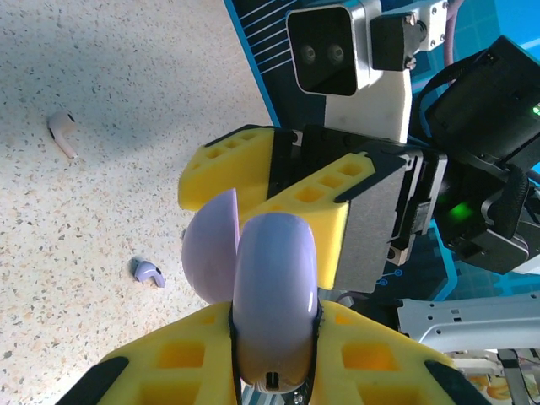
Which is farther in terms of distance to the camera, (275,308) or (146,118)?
(146,118)

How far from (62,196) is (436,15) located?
0.245m

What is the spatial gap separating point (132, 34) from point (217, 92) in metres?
0.149

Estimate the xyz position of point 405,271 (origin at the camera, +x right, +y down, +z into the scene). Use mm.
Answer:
(298, 152, 720)

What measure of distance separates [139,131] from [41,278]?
0.157m

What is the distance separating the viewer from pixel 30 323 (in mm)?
186

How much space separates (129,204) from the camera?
0.273 m

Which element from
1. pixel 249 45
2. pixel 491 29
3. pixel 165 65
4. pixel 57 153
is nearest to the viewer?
pixel 57 153

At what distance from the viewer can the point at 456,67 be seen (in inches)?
7.96

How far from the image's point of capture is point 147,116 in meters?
0.321

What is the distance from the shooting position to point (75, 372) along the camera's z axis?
0.200 metres

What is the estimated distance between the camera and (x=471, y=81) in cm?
18.8

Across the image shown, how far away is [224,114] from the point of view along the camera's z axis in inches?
18.49

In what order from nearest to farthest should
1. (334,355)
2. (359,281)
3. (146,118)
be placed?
(334,355) < (359,281) < (146,118)

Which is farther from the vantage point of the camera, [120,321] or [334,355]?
[120,321]

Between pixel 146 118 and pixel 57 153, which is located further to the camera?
pixel 146 118

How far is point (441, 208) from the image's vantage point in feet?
0.811

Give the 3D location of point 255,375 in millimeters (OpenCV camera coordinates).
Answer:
(-3, 39, 73)

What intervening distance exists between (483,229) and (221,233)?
7.93 inches

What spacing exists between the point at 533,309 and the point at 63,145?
49.4 cm

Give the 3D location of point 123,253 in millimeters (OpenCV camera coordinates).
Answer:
(-114, 40, 255)

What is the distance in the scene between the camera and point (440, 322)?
0.394 metres

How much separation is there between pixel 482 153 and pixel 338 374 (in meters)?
0.189
